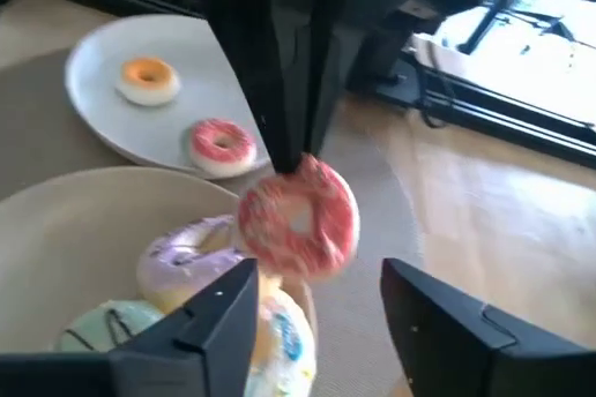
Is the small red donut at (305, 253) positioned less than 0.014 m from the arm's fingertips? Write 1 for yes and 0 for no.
0

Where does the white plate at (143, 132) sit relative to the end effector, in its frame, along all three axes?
0.128 m to the left; 0.009 m up; 0.204 m forward.

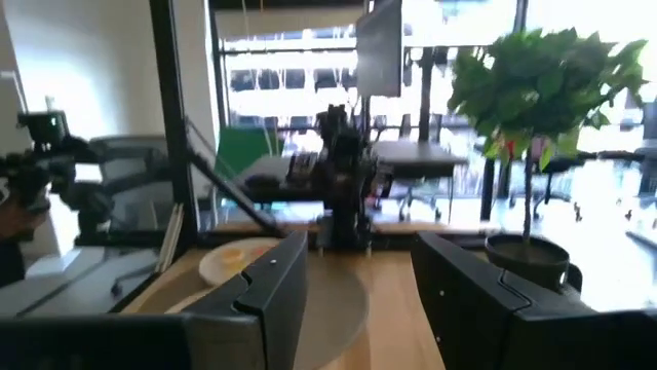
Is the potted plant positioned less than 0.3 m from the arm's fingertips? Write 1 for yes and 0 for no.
0

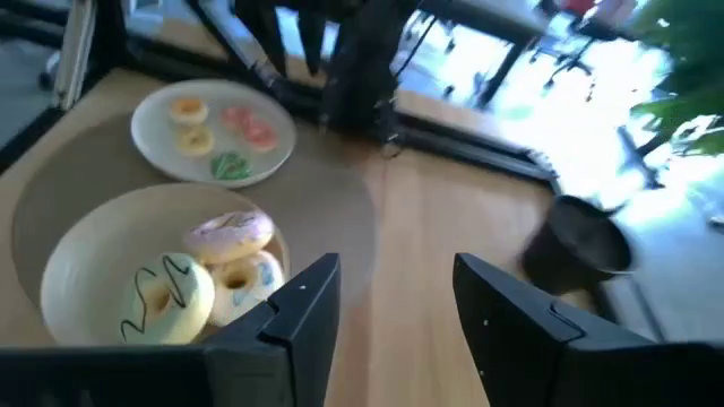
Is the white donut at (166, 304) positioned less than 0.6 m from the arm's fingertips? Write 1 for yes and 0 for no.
1

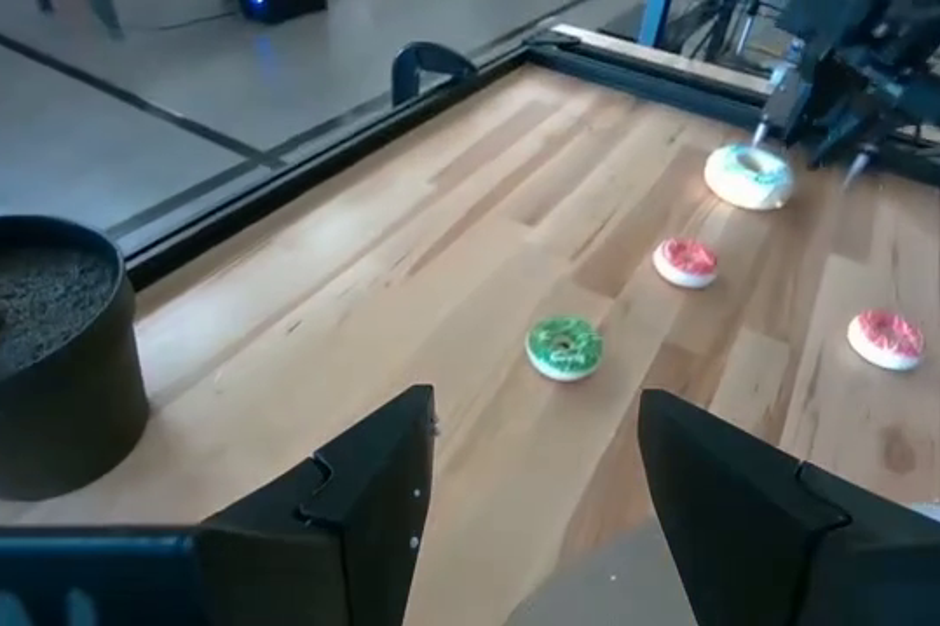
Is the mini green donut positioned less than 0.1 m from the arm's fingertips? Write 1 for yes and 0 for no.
0

